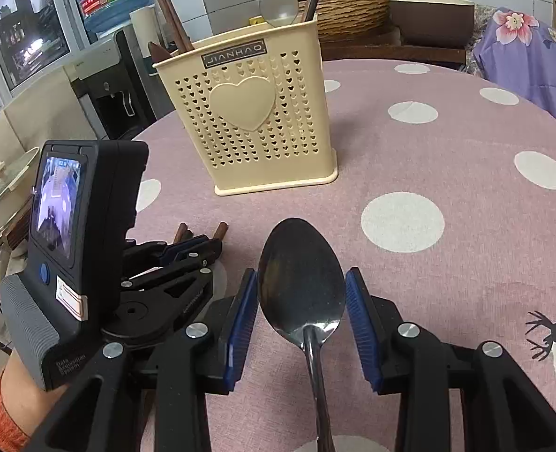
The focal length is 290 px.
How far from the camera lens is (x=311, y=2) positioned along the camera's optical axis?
191 mm

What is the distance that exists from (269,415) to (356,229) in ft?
0.513

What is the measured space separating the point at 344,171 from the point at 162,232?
0.660 ft

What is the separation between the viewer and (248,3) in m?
0.926

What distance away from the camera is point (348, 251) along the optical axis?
0.218 metres

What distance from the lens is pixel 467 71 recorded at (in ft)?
1.776

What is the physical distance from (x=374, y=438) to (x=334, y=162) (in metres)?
0.248

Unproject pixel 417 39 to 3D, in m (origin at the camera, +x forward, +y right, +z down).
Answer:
(0.553, 0.347, -0.470)

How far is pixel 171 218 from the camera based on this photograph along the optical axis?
1.000ft

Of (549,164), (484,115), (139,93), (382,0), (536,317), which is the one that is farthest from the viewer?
(139,93)

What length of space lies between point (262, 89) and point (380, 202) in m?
0.140

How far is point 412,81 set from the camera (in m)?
0.409

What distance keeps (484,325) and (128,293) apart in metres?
0.212

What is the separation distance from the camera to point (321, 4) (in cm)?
60.6

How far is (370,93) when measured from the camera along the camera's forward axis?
1.333ft

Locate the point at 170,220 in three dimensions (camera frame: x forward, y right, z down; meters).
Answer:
(0.302, -0.119, -0.004)

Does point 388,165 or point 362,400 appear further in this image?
point 388,165

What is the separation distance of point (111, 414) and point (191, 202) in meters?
0.283

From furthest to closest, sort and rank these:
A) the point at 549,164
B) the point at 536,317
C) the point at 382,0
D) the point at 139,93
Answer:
the point at 139,93, the point at 382,0, the point at 549,164, the point at 536,317

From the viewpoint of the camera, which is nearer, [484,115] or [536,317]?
[536,317]

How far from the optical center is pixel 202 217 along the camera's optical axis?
0.291m

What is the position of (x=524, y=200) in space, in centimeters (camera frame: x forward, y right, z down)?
(19.4, 22.7, -1.8)

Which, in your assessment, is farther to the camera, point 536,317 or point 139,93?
point 139,93
